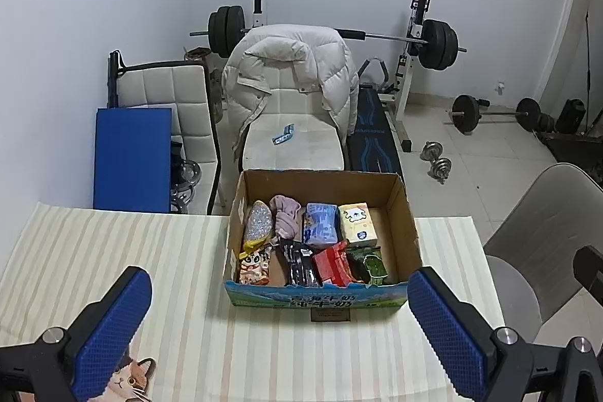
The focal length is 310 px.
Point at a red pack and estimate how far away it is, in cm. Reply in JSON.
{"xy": [332, 268], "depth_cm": 55.7}
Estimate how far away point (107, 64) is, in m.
1.013
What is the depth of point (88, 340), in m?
0.068
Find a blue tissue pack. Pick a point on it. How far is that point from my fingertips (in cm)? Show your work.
Where the fingertips would meet: pixel (277, 258), depth ≈ 13.1 cm
Blue tissue pack: pixel (320, 222), depth ≈ 62.9 cm
Ahead = object depth − fingertip depth = 62.9 − 13.1 = 49.8 cm
Right of the fingertips ≈ 8.7 cm
Down from the fingertips ≈ 5.9 cm
Distance = √(ahead² + right² + down²) = √(49.8² + 8.7² + 5.9²) = 50.9 cm
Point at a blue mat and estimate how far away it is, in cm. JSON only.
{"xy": [132, 159], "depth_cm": 103.4}
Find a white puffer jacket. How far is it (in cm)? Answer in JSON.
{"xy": [337, 71], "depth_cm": 131.3}
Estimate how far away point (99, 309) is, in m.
0.081
